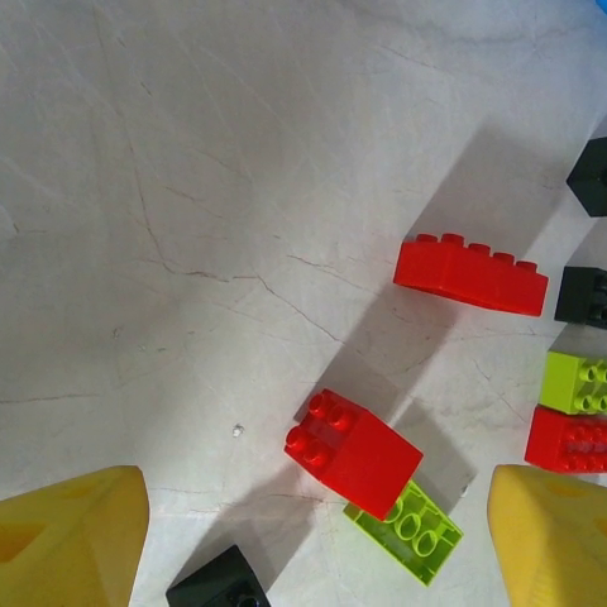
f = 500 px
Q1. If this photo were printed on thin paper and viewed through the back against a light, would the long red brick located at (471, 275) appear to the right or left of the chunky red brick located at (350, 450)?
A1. Left

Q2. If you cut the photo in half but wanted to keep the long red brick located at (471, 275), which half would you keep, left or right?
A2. Right

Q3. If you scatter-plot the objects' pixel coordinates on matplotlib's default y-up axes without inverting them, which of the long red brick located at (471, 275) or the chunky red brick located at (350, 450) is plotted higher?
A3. The chunky red brick

